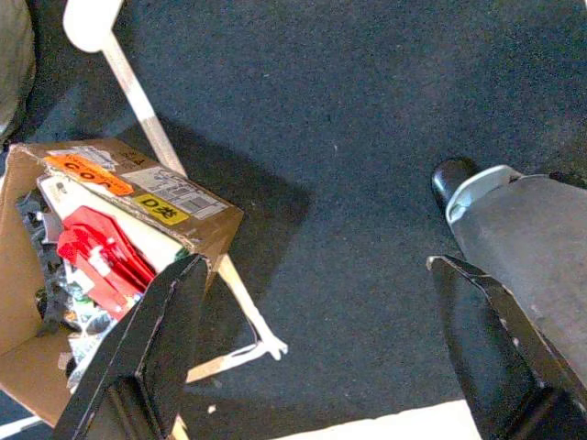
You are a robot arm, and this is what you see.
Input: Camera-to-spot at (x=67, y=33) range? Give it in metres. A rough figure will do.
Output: The spot at (x=67, y=33) lies at roughly 0.63 m from the camera.
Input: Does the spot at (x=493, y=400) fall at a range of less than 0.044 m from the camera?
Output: Nope.
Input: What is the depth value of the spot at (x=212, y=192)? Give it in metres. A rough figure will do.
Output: In this image, the depth of the spot at (x=212, y=192) is roughly 0.63 m.
